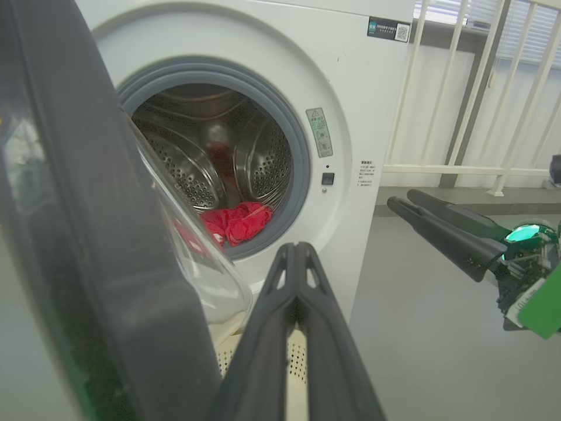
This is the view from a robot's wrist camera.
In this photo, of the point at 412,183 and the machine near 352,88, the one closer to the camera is the machine near 352,88.
